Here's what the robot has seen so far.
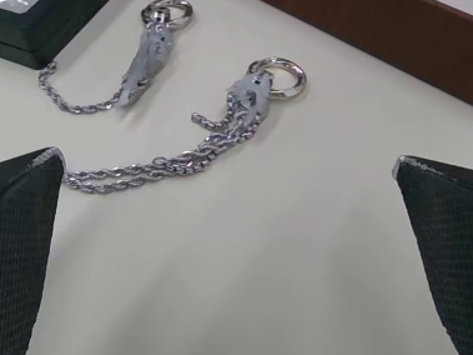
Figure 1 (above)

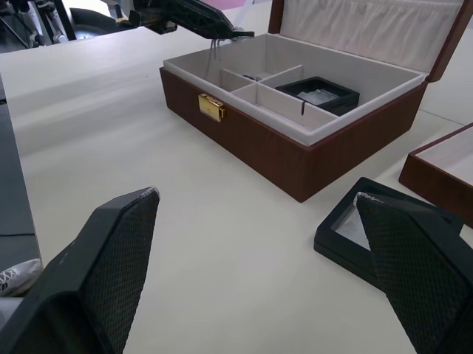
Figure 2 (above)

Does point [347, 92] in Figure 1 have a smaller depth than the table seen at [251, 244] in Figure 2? Yes
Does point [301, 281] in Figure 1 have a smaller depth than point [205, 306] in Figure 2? Yes
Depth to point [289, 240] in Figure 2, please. Roughly 7.9 inches
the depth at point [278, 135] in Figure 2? Roughly 8.4 inches
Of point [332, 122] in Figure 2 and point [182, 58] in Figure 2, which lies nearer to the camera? Point [332, 122] in Figure 2
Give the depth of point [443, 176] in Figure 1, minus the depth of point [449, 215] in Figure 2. -3.8 inches
